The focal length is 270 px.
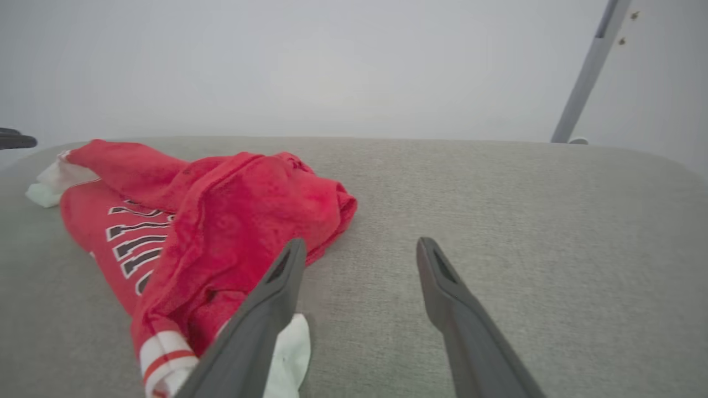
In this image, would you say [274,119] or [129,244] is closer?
[129,244]

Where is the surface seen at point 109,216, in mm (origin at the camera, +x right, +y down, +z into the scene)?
(-191, -3, 207)

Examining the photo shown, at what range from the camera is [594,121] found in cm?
54.3

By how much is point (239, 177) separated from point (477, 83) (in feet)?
1.546

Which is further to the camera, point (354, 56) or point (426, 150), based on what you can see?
point (354, 56)

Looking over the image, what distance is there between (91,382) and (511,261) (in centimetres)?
31.1

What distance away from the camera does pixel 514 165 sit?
1.031 feet

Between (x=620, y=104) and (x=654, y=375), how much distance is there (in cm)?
58.9

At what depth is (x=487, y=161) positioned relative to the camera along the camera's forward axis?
1.061 feet

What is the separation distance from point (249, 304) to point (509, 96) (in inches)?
21.96

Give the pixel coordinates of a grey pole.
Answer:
[589, 67]

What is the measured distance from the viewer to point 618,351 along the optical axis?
0.164 meters

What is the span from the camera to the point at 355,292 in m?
0.201

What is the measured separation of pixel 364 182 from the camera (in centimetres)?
29.6

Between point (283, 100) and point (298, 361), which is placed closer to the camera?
point (298, 361)

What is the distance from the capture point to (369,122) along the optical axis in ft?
1.797

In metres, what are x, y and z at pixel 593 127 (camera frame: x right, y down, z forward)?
(0.495, -0.193, 0.552)

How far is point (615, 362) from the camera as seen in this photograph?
0.160 m
